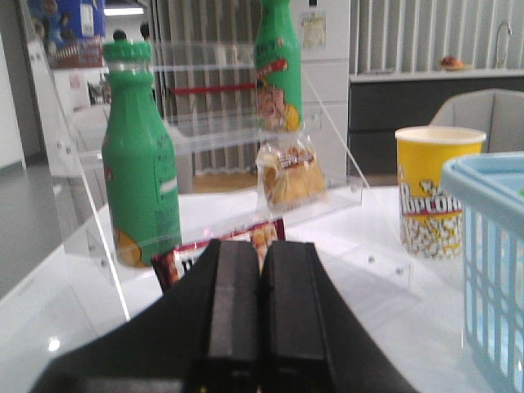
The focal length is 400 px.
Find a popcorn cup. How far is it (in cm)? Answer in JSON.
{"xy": [430, 212], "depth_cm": 57.2}
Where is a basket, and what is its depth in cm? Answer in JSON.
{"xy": [486, 182], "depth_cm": 31.4}
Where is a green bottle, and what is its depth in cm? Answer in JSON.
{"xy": [137, 147], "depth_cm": 35.8}
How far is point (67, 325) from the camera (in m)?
0.47
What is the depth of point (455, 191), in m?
0.34
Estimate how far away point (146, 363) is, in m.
0.06
